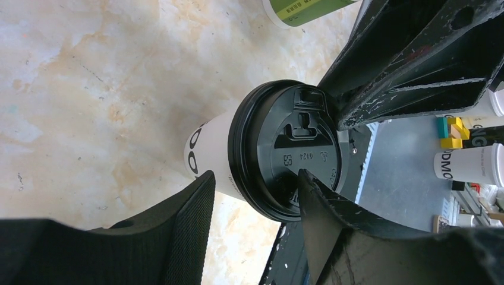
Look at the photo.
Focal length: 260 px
Q1. The gripper must shift which way to line up with the black lid, left or right?
A1. right

Q2. Please tell me the depth of the black lid as seen from the camera. Give it in mm. Leave out the unit.
A2. 148

